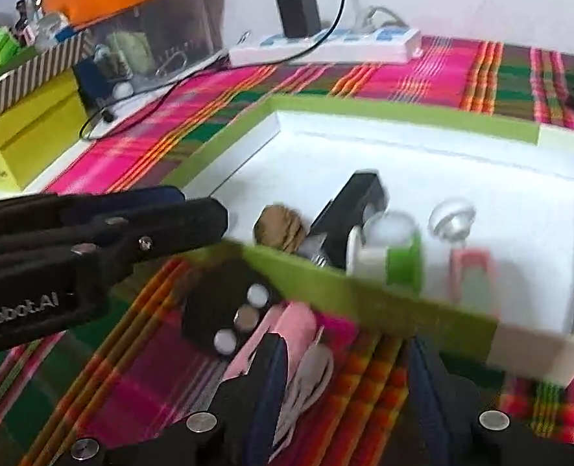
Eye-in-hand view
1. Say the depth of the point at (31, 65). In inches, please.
15.1 in
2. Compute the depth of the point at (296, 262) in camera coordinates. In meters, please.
0.164 m
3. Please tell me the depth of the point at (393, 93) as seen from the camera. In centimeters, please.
35.0 cm
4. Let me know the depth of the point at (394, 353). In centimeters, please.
16.0 cm
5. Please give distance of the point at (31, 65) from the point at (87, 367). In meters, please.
0.395 m
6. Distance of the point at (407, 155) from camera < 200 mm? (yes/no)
No
